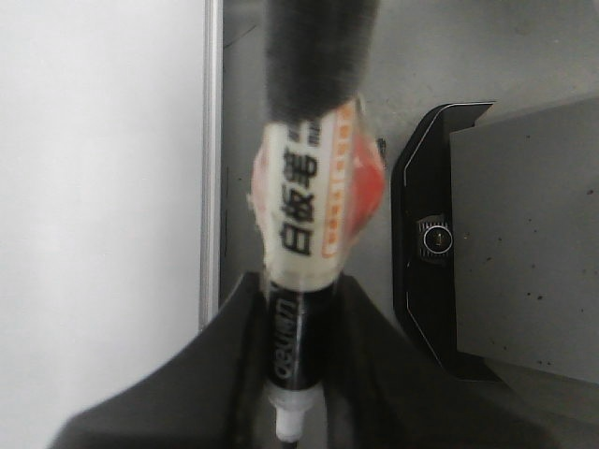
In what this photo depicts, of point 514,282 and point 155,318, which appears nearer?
point 155,318

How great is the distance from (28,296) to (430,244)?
2.227 ft

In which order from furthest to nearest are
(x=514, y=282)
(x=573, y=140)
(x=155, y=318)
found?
1. (x=514, y=282)
2. (x=573, y=140)
3. (x=155, y=318)

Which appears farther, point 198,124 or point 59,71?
point 198,124

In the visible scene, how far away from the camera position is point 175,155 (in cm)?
34.1

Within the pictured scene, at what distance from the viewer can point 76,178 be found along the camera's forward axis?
28.3cm

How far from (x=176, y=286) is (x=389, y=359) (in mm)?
278

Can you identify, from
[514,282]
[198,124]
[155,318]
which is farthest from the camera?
[514,282]

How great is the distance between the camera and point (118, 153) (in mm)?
305

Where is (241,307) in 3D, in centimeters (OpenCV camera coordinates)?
(-1.3, 2.2, 9.9)

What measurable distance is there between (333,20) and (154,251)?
28.1 centimetres

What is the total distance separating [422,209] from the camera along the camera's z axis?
869 millimetres

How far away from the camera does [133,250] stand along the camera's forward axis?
31.0 centimetres

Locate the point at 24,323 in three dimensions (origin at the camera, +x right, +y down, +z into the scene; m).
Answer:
(-0.153, 0.066, 0.257)

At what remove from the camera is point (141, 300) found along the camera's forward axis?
12.34 inches

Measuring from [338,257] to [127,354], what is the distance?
10.07 inches

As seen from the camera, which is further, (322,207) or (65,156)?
(65,156)

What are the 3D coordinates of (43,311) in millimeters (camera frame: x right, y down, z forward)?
(-147, 61, 265)

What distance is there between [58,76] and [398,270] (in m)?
0.795

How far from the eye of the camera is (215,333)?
8.9 cm

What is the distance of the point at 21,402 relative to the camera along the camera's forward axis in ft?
0.830

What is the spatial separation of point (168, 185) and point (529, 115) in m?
0.465

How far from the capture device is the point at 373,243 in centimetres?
101.1
